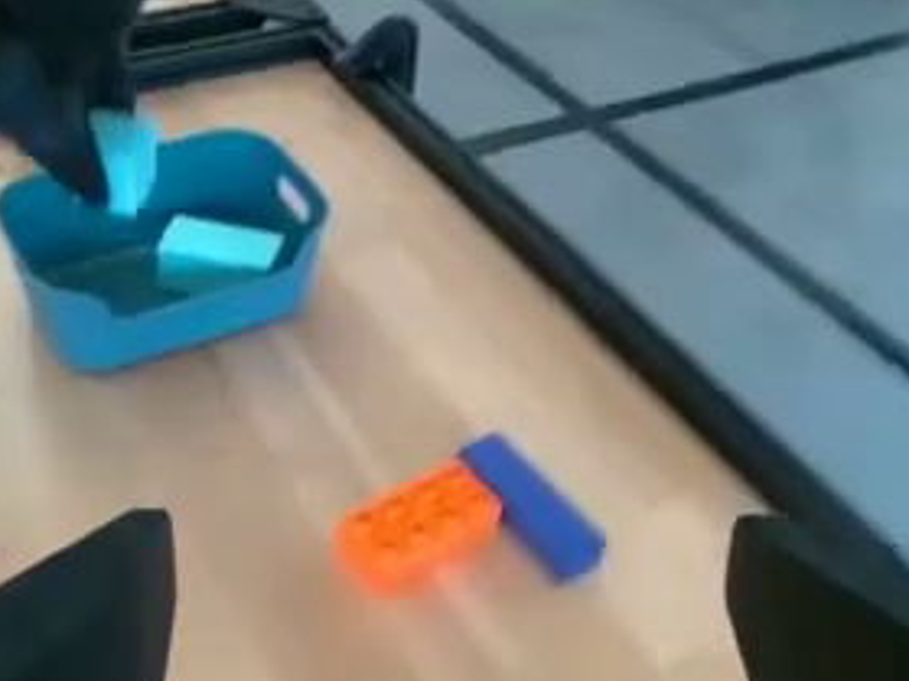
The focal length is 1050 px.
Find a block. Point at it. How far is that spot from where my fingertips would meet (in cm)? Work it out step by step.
Where the fingertips would meet: pixel (442, 571), depth ~ 10.9 cm
Block: pixel (558, 536), depth ~ 44.9 cm
Forward = object depth - fingertip depth = 44.9 - 10.9 = 34.0 cm
Right of the fingertips ~ 8.3 cm
Down from the fingertips ~ 4.3 cm
Straight-line distance = sqrt(forward**2 + right**2 + down**2) = sqrt(34.0**2 + 8.3**2 + 4.3**2) = 35.3 cm
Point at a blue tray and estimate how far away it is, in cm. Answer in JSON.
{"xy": [118, 320], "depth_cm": 49.1}
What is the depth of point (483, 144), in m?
2.214
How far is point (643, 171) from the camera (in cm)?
219.3
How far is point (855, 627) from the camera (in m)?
0.085
